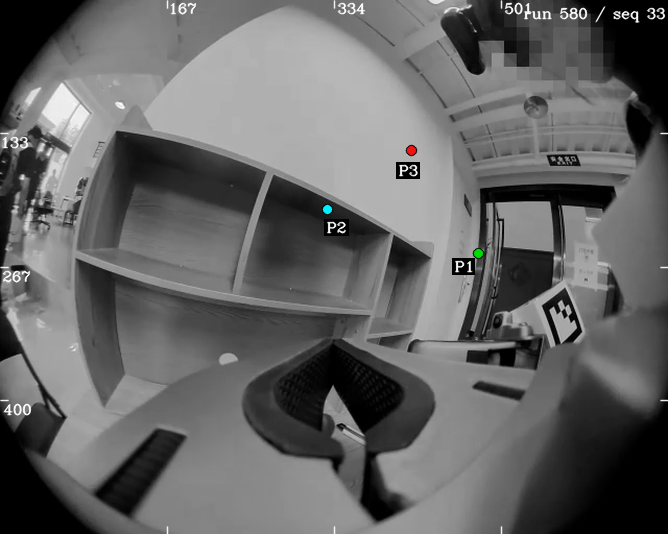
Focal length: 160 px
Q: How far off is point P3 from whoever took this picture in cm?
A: Roughly 62.4 cm.
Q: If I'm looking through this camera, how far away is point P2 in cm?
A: Roughly 33.6 cm.
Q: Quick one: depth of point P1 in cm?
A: Roughly 161.4 cm.
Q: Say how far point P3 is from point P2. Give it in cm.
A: Roughly 66.1 cm.
